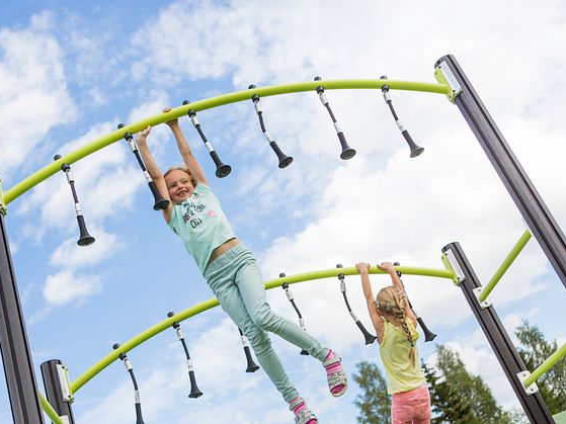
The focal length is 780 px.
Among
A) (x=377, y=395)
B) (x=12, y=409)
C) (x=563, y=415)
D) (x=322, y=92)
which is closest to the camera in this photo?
(x=12, y=409)

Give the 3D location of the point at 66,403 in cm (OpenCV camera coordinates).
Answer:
(-144, 127, 516)

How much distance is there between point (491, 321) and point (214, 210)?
9.81 feet

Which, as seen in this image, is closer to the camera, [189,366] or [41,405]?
[41,405]

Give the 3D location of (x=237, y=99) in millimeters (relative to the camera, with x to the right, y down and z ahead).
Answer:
(-281, -692, 4818)

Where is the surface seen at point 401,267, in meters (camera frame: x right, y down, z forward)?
(0.94, 0.44, 6.29)

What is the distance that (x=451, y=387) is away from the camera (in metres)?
28.3

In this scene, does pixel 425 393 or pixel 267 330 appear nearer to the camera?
pixel 267 330

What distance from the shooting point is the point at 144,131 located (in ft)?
14.9

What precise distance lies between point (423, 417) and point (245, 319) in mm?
1600

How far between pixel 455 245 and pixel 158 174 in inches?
127

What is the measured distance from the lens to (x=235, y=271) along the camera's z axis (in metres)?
4.30

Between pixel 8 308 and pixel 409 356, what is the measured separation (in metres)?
2.72

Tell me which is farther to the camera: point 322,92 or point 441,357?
point 441,357

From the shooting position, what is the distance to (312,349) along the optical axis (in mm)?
4226

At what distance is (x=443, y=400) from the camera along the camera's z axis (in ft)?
90.0

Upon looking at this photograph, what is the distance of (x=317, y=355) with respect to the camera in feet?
14.0

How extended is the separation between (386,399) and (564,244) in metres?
21.8

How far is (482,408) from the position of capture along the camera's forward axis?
2995cm

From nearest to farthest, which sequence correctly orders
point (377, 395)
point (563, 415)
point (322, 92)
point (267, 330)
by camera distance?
point (267, 330) < point (322, 92) < point (563, 415) < point (377, 395)

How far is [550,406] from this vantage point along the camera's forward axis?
1152 inches

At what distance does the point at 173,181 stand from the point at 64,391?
5.53ft

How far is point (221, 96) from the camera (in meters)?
4.78
